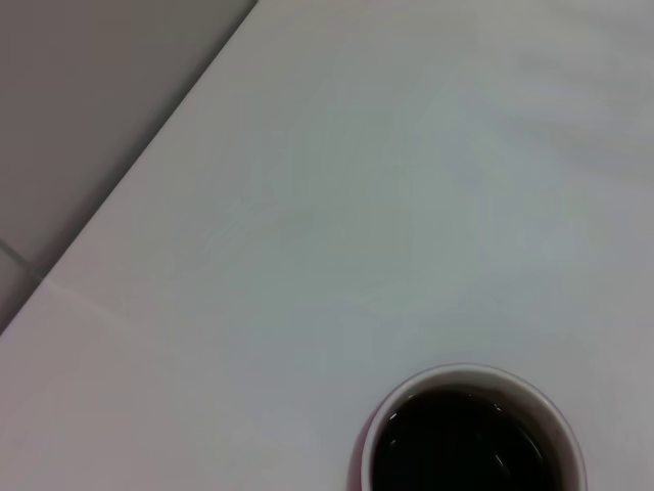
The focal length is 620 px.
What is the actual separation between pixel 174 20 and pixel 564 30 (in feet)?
0.845

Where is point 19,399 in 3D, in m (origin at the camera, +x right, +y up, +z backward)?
(-0.162, -0.082, -0.339)

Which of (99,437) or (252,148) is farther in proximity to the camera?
(252,148)

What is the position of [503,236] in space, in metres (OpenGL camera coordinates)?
(0.105, 0.007, -0.359)

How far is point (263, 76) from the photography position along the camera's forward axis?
1.400 feet

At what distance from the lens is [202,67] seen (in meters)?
0.441

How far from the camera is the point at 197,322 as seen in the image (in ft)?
1.150

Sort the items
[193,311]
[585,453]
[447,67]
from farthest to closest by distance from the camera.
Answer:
1. [447,67]
2. [193,311]
3. [585,453]

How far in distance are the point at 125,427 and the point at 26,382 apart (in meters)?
0.064

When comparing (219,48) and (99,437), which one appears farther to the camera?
(219,48)

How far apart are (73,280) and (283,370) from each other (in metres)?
0.138

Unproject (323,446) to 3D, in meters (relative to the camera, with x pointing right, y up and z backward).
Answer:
(0.002, -0.100, -0.315)

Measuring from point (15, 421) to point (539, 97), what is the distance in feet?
1.185

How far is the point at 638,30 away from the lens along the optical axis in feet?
1.373

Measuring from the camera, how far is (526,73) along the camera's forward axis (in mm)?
410

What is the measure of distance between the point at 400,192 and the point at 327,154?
53 millimetres

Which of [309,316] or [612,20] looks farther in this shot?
[612,20]

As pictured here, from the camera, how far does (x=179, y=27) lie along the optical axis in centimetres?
39.8

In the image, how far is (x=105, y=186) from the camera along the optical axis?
0.403 m

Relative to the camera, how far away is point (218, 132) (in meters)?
0.409

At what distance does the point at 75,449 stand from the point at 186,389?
63 millimetres

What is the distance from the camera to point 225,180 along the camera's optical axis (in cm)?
39.2

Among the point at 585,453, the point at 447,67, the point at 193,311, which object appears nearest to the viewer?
the point at 585,453
